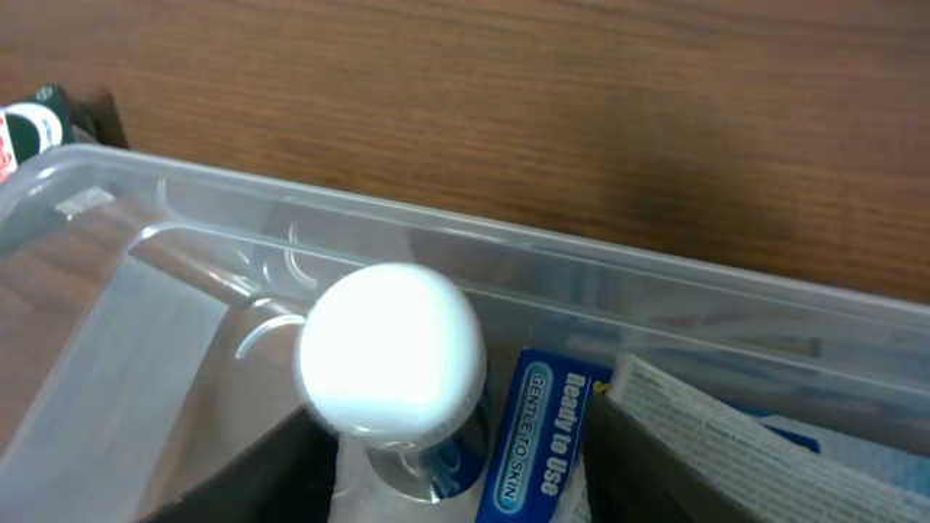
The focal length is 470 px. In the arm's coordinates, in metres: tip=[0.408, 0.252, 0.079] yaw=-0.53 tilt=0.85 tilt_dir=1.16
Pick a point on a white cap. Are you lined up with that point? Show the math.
White cap: pixel (393, 369)
Going straight down, the gripper lands at: (459, 432)
Gap right in the picture ≈ -0.005 m
Gap up in the picture ≈ 0.006 m
Picture right, in the arm's axes = (cos(yaw), sin(yaw)) = (cos(-0.53), sin(-0.53)) = (0.863, -0.506)
Picture up, in the arm's axes = (-sin(yaw), cos(yaw)) = (0.506, 0.863)
Move = gap right × picture right + gap up × picture up = -0.005 × (0.863, -0.506) + 0.006 × (0.506, 0.863) = (-0.001, 0.008) m
Goal = tip + move = (0.408, 0.252) + (-0.001, 0.008) = (0.407, 0.260) m
Distance to move = √((-0.001)² + 0.008²) = 0.008 m
Lined up (within 0.02 m)? 0.008 < 0.02, so yes
